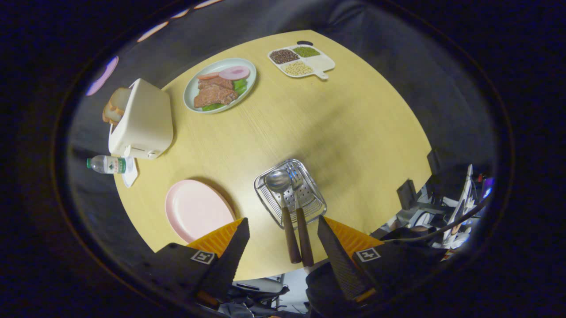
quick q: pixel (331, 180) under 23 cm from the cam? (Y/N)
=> N
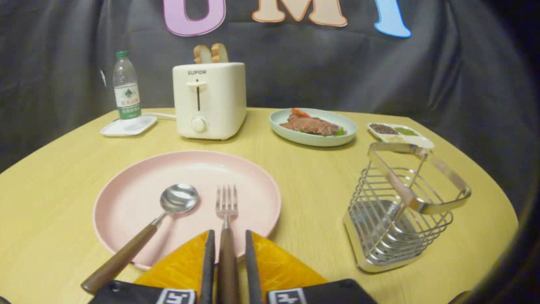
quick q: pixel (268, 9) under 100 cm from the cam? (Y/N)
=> Y
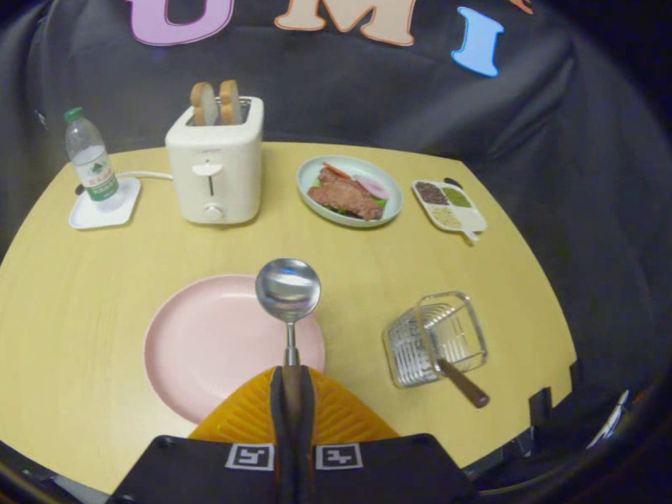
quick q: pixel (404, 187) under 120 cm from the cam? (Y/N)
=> Y
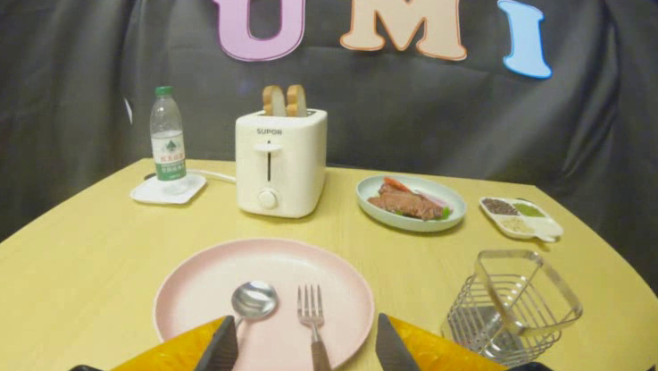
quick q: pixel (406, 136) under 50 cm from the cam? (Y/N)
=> N
